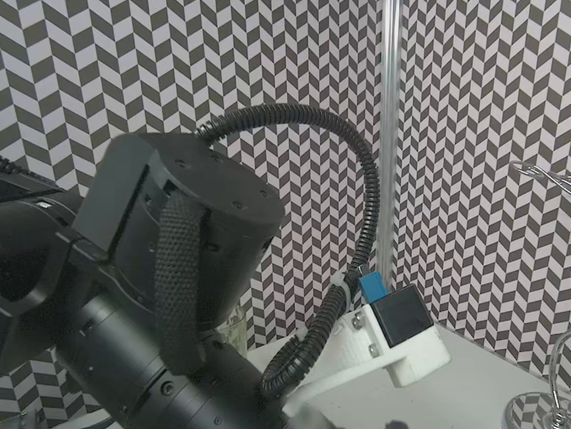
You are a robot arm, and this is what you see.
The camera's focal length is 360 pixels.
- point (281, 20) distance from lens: 69 cm
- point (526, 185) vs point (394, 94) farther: point (394, 94)
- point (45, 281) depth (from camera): 17 cm
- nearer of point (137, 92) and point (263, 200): point (263, 200)
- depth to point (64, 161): 58 cm
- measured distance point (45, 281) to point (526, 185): 65 cm
